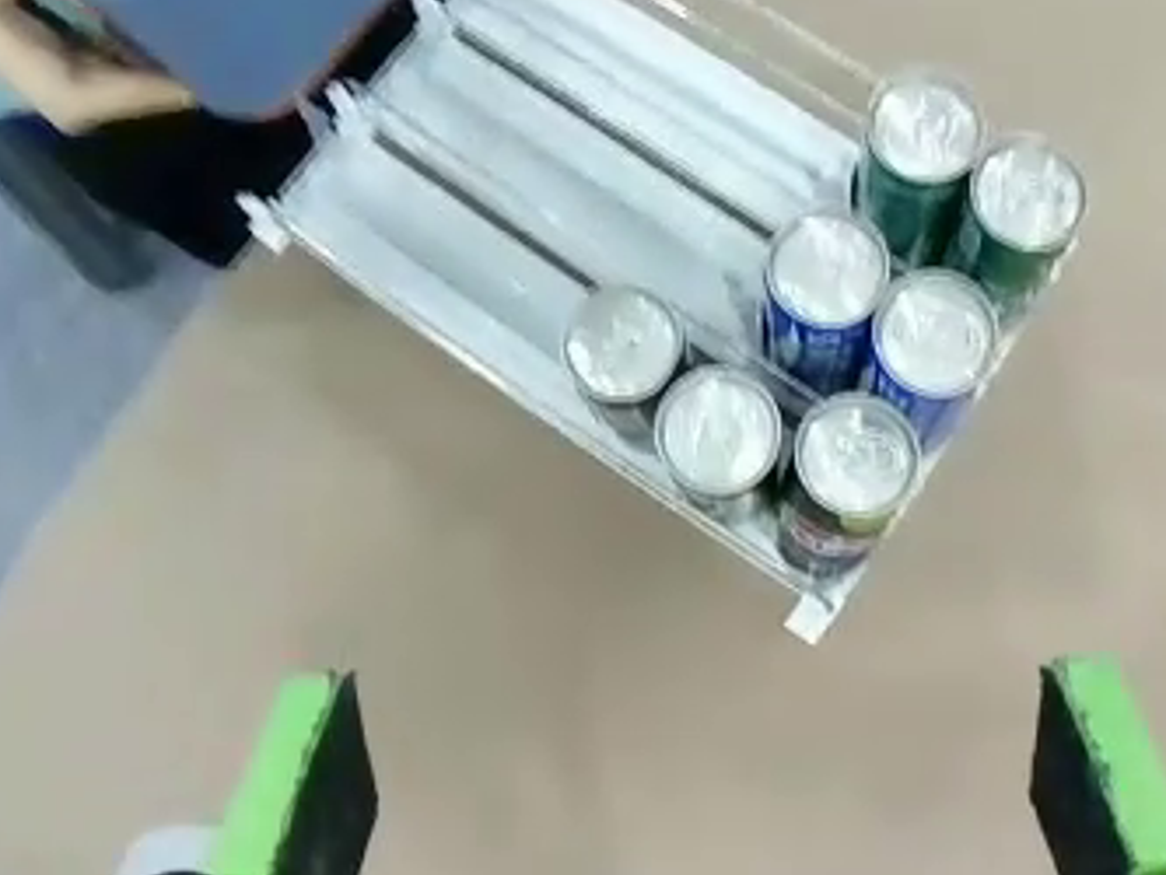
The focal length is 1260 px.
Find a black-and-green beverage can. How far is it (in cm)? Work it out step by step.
Pixel: (922, 131)
Edges: (867, 153), (964, 182)
Size in the image = √((964 − 867)² + (182 − 153)²) = 101 px
Real size ≈ 4.3 cm
Depth = focal length × real size ÷ size in the image = 1260 × 4.3 ÷ 101 = 53.6 cm
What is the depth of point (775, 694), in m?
0.601
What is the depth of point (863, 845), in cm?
57.6
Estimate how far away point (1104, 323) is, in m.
0.650
